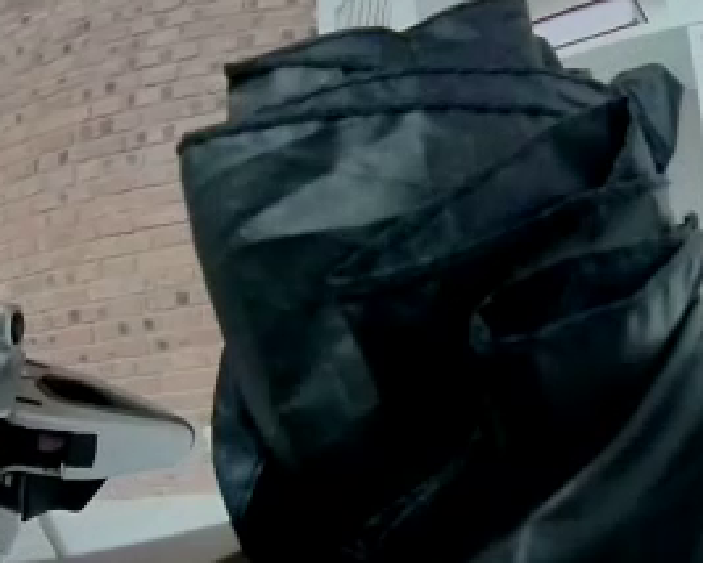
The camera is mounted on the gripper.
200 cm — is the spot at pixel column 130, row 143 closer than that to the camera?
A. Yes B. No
A. Yes
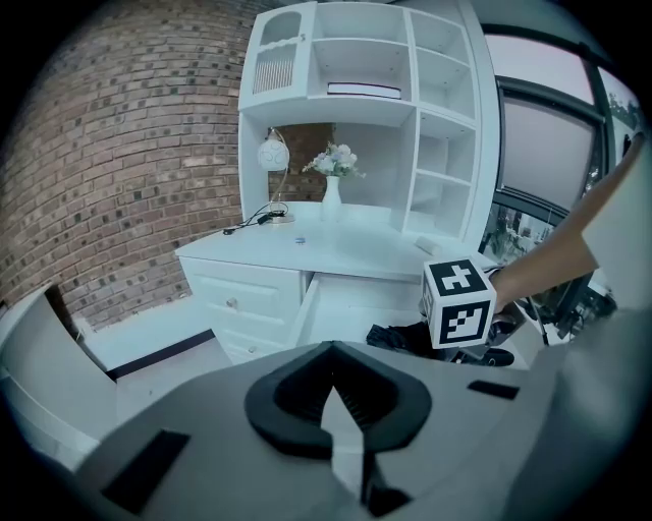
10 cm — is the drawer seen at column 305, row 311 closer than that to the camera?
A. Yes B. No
B. No
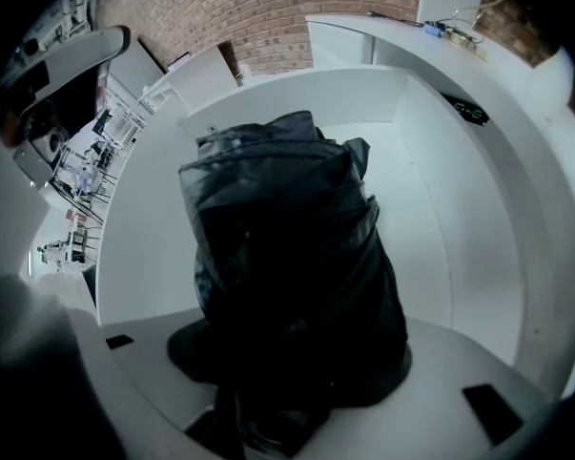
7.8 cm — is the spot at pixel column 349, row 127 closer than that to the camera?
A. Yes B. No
B. No
